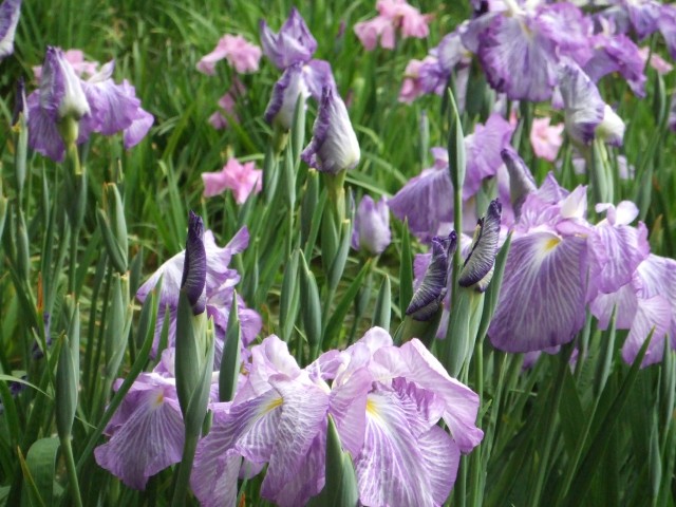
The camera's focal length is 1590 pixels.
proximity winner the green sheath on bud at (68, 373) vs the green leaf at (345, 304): green sheath on bud
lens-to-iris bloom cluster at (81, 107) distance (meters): 1.4
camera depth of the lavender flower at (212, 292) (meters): 1.2
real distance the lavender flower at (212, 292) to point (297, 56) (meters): 0.5
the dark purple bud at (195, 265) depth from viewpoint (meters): 1.0
